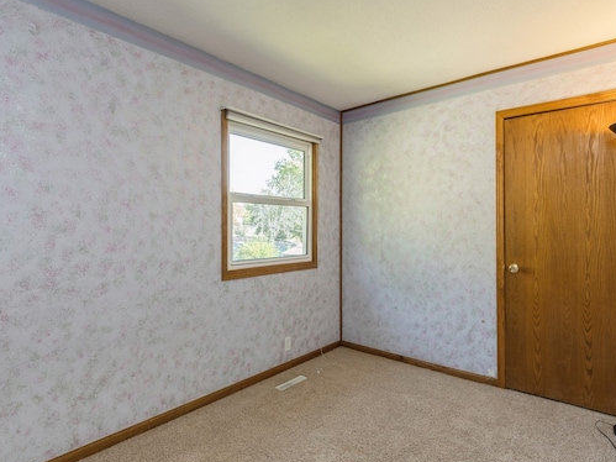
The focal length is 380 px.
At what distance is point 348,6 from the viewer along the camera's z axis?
7.00ft

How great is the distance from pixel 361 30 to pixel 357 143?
1.55 meters

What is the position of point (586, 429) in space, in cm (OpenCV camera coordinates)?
(172, 122, 233)

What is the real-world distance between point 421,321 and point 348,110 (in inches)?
86.6

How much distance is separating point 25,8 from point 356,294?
325 cm

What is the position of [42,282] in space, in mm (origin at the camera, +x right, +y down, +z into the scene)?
(-1344, 260, 1971)

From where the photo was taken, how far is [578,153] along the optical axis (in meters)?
2.60

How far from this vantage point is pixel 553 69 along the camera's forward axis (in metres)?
2.71

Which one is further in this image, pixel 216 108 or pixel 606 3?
pixel 216 108

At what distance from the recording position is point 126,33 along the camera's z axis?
90.1 inches

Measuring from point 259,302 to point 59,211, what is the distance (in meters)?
1.58

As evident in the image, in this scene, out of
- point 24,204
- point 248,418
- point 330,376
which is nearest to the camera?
point 24,204

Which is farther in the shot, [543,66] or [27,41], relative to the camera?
[543,66]

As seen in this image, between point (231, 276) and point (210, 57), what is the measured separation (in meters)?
1.58

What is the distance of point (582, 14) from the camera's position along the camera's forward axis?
2176 millimetres

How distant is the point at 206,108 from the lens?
2724 mm

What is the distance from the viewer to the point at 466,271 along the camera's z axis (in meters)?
3.13

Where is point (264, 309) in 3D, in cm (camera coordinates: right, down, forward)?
(-35, 65, 318)

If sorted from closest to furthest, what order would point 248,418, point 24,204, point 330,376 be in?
point 24,204 → point 248,418 → point 330,376

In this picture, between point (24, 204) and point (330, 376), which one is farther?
point (330, 376)

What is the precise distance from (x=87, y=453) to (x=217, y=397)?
873mm

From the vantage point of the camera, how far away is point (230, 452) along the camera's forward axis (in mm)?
2151

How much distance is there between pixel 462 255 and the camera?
315 cm
